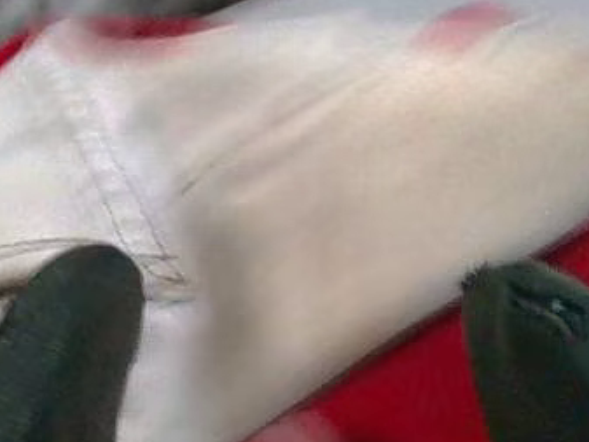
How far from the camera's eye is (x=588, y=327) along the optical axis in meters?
0.077

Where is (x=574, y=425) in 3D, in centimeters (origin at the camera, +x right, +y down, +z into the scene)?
(2.8, 2.1, 7.4)

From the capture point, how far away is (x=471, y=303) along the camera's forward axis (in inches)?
4.06

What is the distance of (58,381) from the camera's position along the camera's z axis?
66mm

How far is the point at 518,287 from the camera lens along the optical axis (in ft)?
0.288

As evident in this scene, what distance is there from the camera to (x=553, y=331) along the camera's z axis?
0.258ft

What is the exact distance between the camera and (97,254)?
0.094 m

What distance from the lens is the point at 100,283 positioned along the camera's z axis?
0.284ft

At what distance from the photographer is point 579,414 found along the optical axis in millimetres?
73

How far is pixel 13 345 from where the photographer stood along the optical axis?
69 mm
